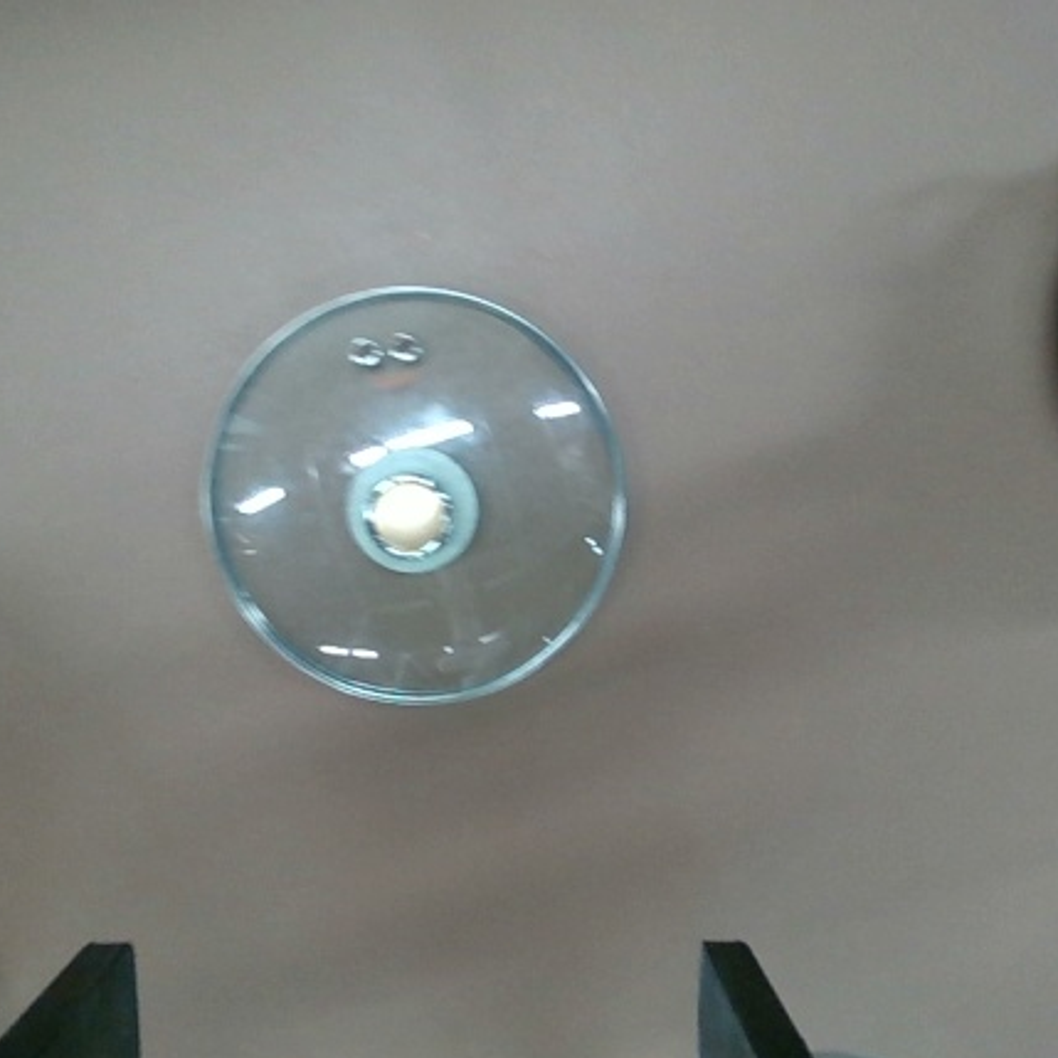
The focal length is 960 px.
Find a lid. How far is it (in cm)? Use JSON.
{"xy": [415, 506], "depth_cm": 49.8}
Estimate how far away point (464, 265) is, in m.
0.524
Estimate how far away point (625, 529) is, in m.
0.559
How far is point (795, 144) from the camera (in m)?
0.514
